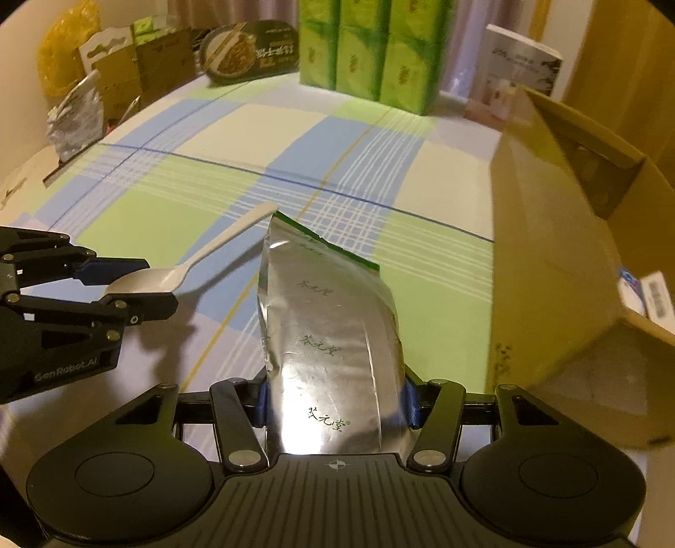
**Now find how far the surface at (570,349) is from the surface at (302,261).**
12.7 centimetres

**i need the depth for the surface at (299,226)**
16.7 centimetres

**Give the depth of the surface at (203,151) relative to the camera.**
34.6 centimetres

